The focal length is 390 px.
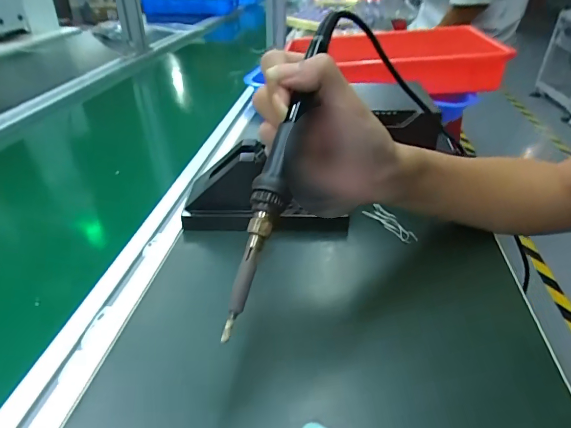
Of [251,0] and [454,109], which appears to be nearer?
[454,109]

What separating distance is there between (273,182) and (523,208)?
257 mm

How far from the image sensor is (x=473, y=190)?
323 millimetres

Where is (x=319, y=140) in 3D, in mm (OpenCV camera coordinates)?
(22, -48, 255)

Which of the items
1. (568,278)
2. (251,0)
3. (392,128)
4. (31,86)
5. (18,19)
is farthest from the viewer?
(251,0)

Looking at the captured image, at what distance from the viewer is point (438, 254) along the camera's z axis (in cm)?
38.3

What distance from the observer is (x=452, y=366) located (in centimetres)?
35.0

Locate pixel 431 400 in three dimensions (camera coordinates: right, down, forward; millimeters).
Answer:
(128, 164, 343)

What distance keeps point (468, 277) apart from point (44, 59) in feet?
4.049

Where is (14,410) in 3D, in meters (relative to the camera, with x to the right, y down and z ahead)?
(-0.160, 0.116, 0.234)

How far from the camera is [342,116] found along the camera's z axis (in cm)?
24.5

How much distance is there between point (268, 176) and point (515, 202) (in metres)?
0.245

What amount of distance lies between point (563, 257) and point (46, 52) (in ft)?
4.271

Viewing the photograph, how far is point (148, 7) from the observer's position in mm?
1543

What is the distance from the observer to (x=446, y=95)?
606mm

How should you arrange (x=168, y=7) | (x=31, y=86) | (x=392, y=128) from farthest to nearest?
(x=168, y=7)
(x=31, y=86)
(x=392, y=128)

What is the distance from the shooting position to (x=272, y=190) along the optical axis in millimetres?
209

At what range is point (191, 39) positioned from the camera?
117.0cm

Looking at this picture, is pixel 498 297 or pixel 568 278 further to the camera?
pixel 568 278

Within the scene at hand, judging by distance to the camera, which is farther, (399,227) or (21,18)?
(21,18)

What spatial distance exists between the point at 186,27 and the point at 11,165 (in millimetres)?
663

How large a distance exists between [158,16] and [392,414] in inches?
65.06

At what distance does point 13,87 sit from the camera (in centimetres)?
113.6
